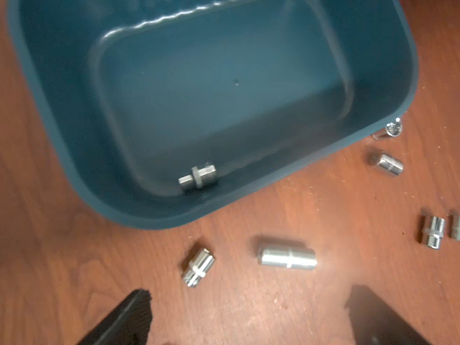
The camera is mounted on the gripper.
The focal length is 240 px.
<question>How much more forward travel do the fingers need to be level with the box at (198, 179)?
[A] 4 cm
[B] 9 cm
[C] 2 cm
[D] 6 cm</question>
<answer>B</answer>
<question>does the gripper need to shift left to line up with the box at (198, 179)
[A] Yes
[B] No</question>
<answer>A</answer>
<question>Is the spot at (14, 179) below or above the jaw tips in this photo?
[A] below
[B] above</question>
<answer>B</answer>
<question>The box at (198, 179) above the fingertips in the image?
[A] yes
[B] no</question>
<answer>A</answer>
